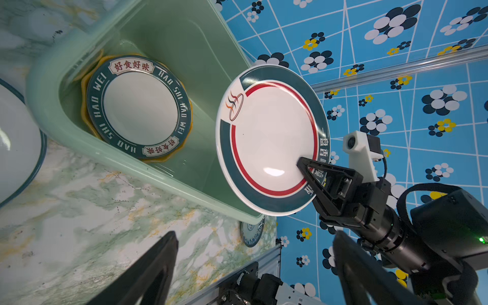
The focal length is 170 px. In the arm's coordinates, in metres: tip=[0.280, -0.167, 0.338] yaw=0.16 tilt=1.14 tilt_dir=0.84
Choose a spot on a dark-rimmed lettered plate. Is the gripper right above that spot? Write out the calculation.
Dark-rimmed lettered plate: pixel (139, 108)
Spot straight below the gripper: (70, 195)
Gap right in the picture: about 0.073 m
Gap up in the picture: about 0.146 m
Picture right, in the arm's axes = (cos(yaw), sin(yaw)) = (cos(0.16), sin(0.16)) = (0.987, 0.159)
Picture up, in the arm's axes = (-sin(yaw), cos(yaw)) = (-0.159, 0.987)
Move = gap right * picture right + gap up * picture up = 0.073 * (0.987, 0.159) + 0.146 * (-0.159, 0.987) = (0.049, 0.156) m
New position = tip + move = (0.280, -0.167) + (0.049, 0.156) = (0.329, -0.011) m
Distance to move = sqrt(0.049^2 + 0.156^2) = 0.164 m
Lined up (within 0.02 m)? 0.164 >= 0.02, so no
